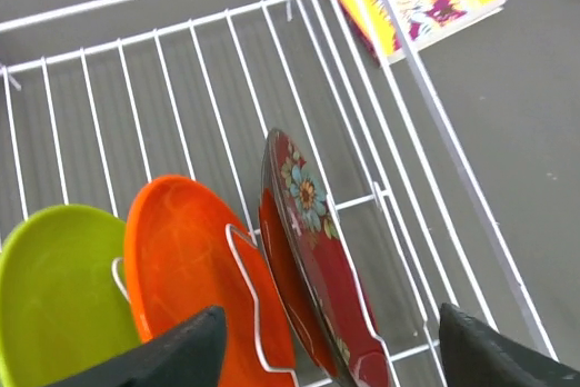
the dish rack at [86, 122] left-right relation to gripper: left
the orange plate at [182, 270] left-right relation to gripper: left
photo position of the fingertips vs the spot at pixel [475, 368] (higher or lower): higher
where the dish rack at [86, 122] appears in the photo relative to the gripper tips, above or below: above
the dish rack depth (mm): 344
